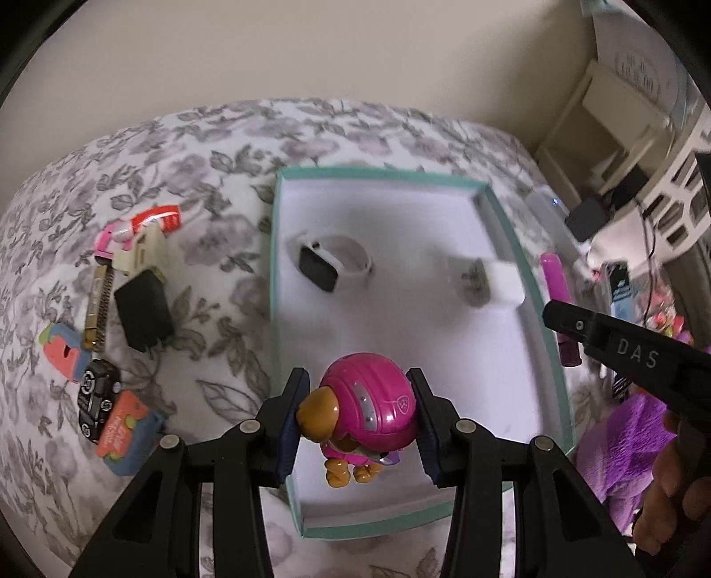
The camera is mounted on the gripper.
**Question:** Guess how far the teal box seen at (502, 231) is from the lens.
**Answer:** Estimated at 257 millimeters.

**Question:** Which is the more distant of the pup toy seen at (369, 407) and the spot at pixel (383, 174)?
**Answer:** The spot at pixel (383, 174) is farther.

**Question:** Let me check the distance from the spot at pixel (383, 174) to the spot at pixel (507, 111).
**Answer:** Roughly 406 millimeters in a straight line.

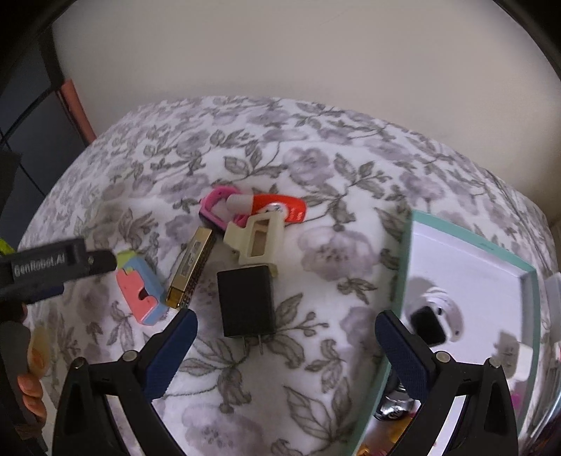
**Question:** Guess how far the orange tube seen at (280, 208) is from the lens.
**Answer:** Estimated at 198 millimeters.

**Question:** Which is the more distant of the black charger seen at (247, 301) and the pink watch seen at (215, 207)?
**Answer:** The pink watch is farther.

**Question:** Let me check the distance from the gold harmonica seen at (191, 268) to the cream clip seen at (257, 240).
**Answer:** Roughly 65 millimeters in a straight line.

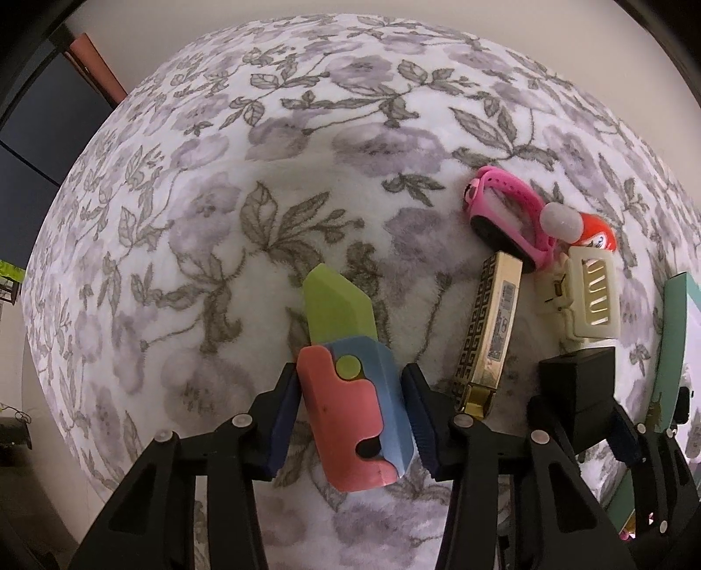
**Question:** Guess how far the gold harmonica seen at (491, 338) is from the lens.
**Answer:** Estimated at 107 millimeters.

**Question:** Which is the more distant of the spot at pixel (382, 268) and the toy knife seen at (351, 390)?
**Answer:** The spot at pixel (382, 268) is farther.

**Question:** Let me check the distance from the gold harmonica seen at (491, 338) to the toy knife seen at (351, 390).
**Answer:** Roughly 65 millimeters in a straight line.

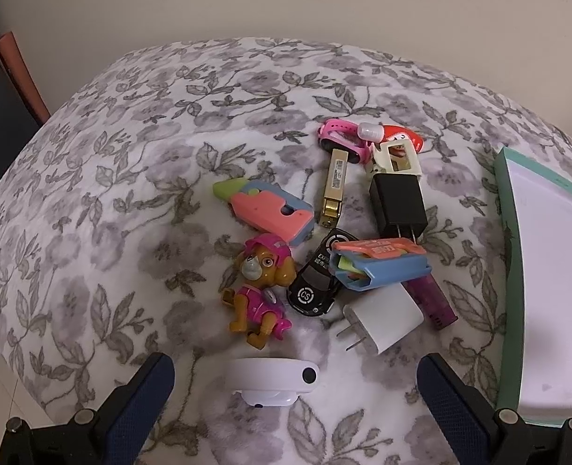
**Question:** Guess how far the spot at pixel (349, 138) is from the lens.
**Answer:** Estimated at 310 millimeters.

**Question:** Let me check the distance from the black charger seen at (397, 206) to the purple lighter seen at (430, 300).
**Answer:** Roughly 81 millimeters in a straight line.

